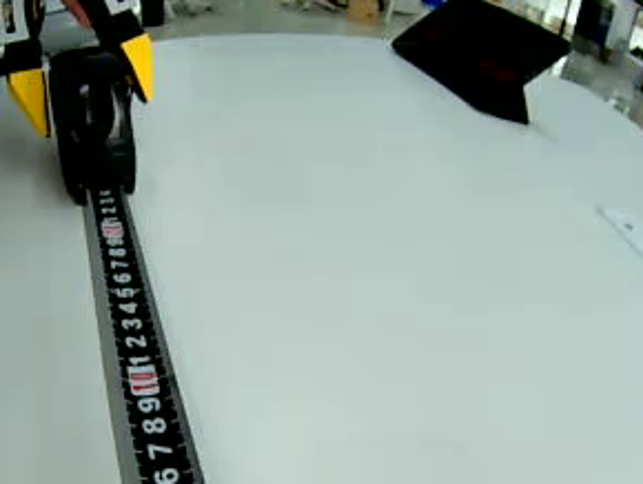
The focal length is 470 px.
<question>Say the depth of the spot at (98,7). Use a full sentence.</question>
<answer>Relative to the camera, the spot at (98,7) sits at a depth of 26.8 cm.</answer>
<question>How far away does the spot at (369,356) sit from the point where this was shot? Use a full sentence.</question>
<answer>From where the picture was taken, the spot at (369,356) is about 20.0 cm away.</answer>
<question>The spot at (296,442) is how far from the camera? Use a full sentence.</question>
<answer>The camera sees the spot at (296,442) at a depth of 16.2 cm.</answer>
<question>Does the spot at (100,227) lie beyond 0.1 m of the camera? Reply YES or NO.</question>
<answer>YES</answer>
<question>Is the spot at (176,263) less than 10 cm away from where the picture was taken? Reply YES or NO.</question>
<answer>NO</answer>
